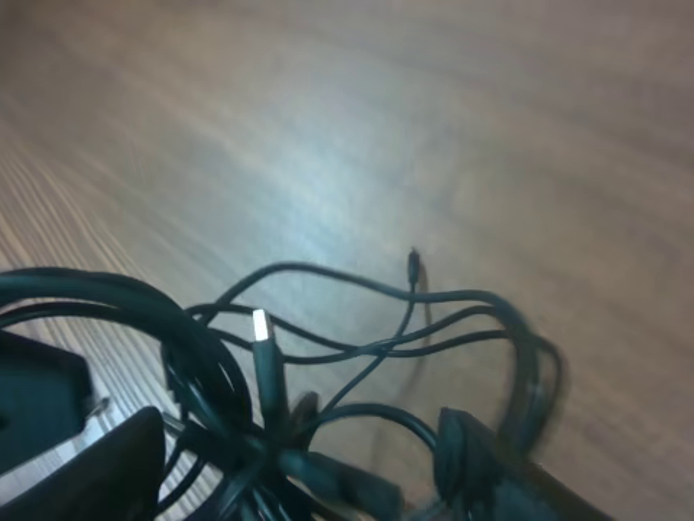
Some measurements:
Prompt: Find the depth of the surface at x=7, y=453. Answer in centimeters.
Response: The depth is 9.6 centimeters.

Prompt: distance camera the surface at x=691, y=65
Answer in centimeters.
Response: Somewhere near 32.3 centimeters.

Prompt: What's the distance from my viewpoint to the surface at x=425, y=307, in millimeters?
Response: 311 millimeters, roughly.

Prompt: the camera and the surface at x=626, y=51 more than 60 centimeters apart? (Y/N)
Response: N.

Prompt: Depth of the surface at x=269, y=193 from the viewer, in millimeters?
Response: That's 376 millimeters.

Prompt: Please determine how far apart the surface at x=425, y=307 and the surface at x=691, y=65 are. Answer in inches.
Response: They're about 9.2 inches apart.

